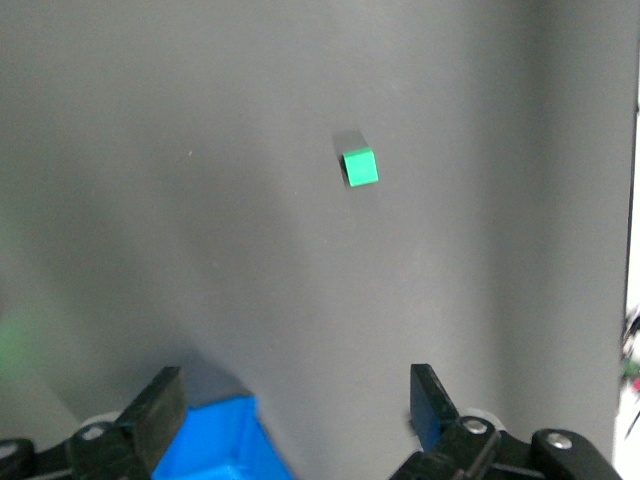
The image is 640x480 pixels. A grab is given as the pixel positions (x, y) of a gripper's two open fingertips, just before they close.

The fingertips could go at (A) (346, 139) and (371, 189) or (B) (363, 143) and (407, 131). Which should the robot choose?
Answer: A

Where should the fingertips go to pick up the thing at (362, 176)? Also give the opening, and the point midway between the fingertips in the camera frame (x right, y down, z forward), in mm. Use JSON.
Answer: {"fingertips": [[338, 170], [381, 159]], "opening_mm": 56, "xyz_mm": [46, -101, 491]}

